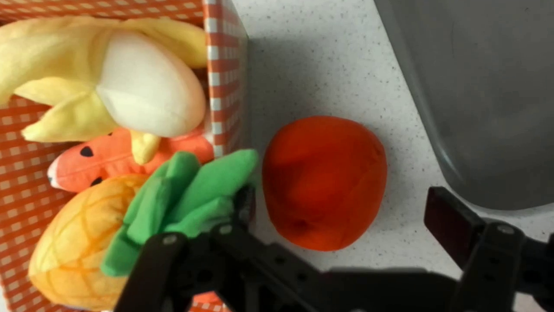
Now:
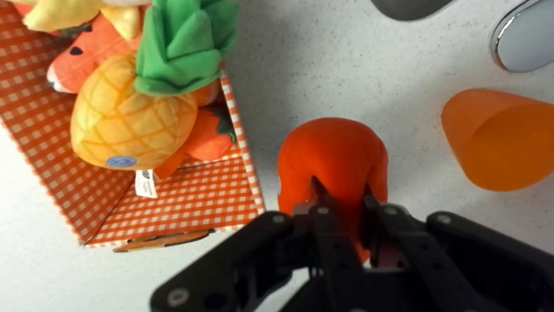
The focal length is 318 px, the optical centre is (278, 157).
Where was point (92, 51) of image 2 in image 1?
[104, 156]
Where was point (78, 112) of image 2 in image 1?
[41, 245]
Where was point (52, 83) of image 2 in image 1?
[50, 178]
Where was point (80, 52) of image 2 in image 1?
[90, 154]
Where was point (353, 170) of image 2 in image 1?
moved
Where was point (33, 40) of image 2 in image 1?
hidden
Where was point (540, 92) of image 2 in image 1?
out of view
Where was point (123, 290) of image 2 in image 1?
out of view
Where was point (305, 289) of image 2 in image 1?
on the gripper
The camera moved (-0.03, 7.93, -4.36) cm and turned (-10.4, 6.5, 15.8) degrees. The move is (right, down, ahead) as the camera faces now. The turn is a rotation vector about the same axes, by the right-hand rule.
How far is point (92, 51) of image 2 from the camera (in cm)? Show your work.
Same point in image 1: (104, 156)
Lens distortion: small
Without the rotation = (104, 156) rotated by (10.4, -6.5, -15.8) degrees = (52, 153)
Disparity in y = 153 − 51 = 102 px
Pixels from centre = 153 − 157 = -4 px
Depth = (focal length × move down − pixels from centre × move ahead) / disparity = (318 × 7.93 − (-4) × (-4.36)) / 102 = (2521.74 − 17.44) / 102 = 2504.3 / 102 = 24.6 cm
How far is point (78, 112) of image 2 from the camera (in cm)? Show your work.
Same point in image 1: (41, 245)
Lens distortion: small
Without the rotation = (41, 245) rotated by (10.4, -6.5, -15.8) degrees = (23, 258)
Disparity in y = 258 − 112 = 146 px
Pixels from centre = 258 − 157 = 101 px
Depth = (focal length × move down − pixels from centre × move ahead) / disparity = (318 × 7.93 − 101 × (-4.36)) / 146 = (2521.74 − (-440.36)) / 146 = 2962.1 / 146 = 20.3 cm
